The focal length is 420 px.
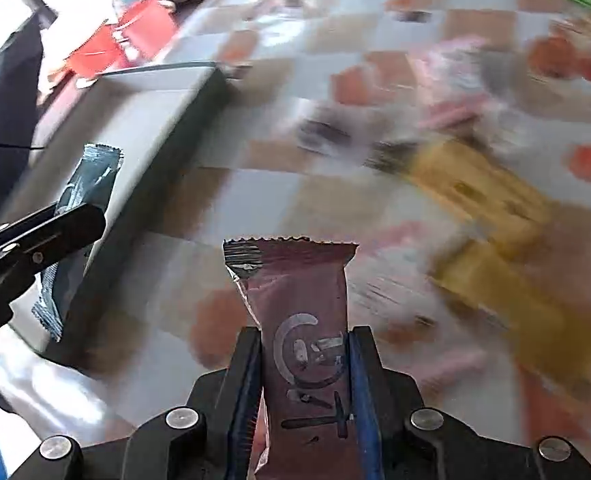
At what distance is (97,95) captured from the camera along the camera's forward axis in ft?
1.331

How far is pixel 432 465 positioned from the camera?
66 mm

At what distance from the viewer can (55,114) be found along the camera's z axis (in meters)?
1.833

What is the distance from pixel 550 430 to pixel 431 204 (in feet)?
0.430

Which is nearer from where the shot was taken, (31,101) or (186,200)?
(186,200)

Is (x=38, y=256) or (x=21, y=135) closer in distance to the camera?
(x=38, y=256)

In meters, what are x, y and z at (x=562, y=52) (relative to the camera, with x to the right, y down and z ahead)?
(0.187, -0.131, 0.231)

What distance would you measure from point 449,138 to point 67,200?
21.8 centimetres

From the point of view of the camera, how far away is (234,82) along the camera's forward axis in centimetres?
36.2

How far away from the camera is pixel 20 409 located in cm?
28.2

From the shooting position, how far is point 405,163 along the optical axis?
238 mm

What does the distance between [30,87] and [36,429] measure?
1506 millimetres

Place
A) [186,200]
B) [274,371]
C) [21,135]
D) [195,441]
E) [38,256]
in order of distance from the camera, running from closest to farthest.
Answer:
[195,441] → [274,371] → [38,256] → [186,200] → [21,135]

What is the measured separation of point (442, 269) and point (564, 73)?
0.549ft

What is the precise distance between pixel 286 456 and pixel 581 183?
0.642 feet

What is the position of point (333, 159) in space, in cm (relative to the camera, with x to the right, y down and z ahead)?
(2.4, -5.1, 26.4)

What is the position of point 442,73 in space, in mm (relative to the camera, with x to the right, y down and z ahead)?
(102, -115, 264)

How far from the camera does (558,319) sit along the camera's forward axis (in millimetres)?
159

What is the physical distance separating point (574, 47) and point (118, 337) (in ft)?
1.248

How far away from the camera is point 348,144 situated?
10.43 inches

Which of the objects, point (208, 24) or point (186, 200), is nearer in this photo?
point (186, 200)

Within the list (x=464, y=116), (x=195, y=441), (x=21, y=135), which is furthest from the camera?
(x=21, y=135)

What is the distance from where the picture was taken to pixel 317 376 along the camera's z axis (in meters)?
0.106
